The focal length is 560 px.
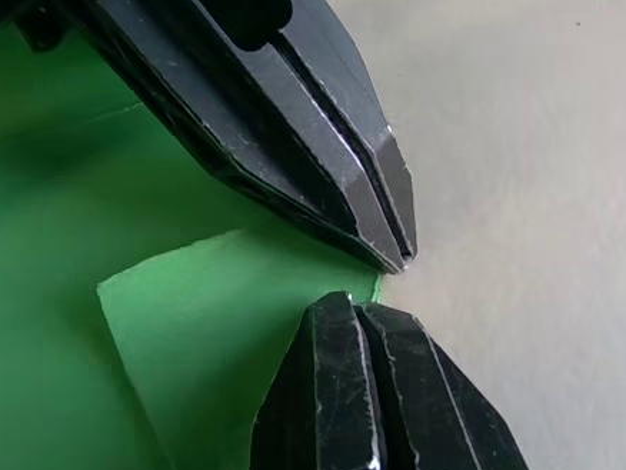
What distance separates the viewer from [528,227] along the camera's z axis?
0.392 feet

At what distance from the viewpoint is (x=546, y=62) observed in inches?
5.70

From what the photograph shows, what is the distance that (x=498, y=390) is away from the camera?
0.332ft

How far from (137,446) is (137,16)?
6.7 centimetres

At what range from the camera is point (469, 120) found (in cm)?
13.2

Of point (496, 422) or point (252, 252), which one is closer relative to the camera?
point (496, 422)

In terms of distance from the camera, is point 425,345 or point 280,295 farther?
point 280,295

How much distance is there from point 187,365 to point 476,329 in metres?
0.055

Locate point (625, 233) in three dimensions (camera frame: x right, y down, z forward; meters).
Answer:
(0.068, 0.000, 0.120)

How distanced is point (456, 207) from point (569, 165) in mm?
31

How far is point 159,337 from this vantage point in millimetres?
95

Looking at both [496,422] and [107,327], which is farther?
[107,327]

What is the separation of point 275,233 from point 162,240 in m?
0.022

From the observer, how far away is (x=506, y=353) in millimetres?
105

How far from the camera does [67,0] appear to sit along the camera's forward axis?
0.287 ft

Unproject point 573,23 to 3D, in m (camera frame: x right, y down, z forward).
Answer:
(0.072, -0.058, 0.153)

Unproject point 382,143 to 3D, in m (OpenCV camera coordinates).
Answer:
(0.013, -0.016, 0.101)

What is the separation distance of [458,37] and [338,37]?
0.061m

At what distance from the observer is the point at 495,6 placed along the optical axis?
0.153 metres

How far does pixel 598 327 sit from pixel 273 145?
0.072 meters

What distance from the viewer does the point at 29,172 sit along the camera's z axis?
0.111 meters
